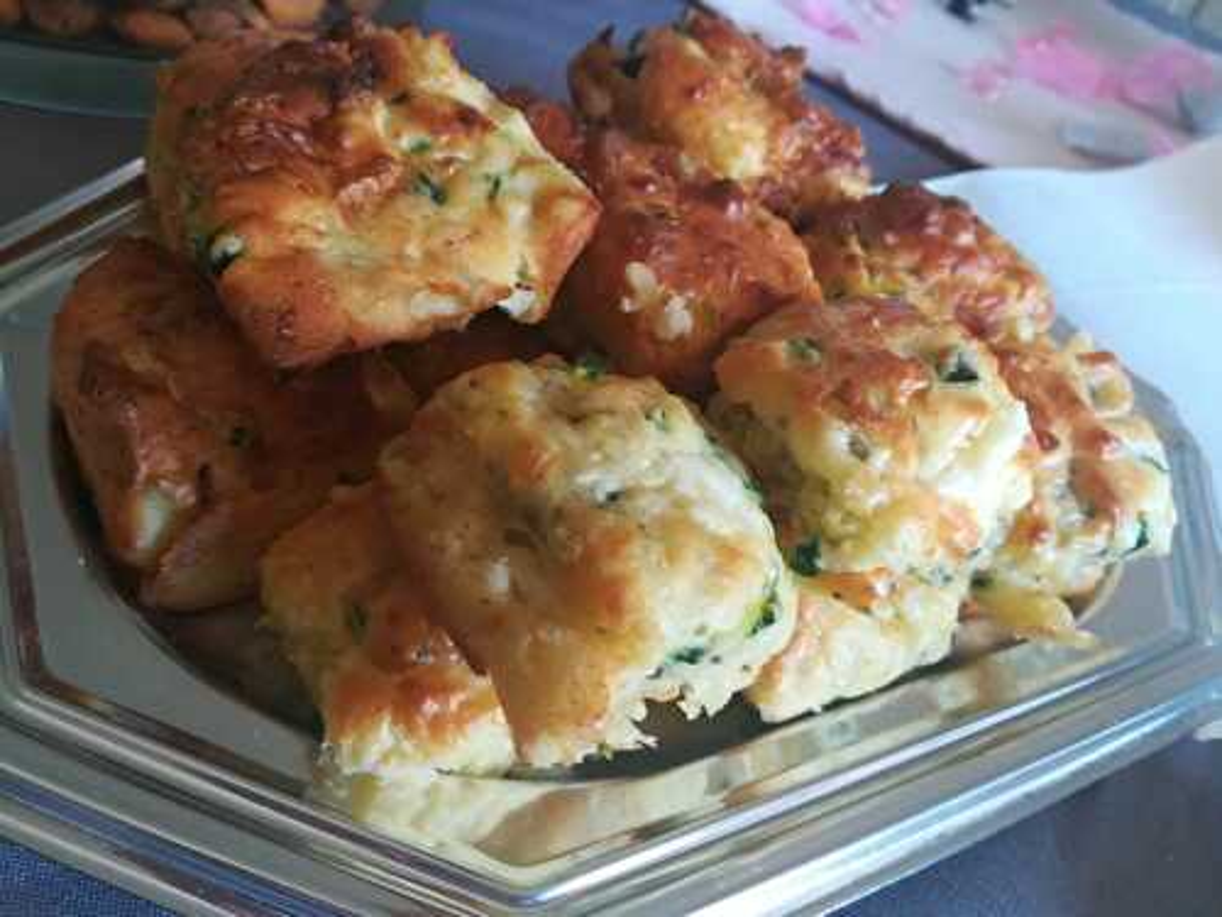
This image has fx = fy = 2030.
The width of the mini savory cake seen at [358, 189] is 5.5cm.
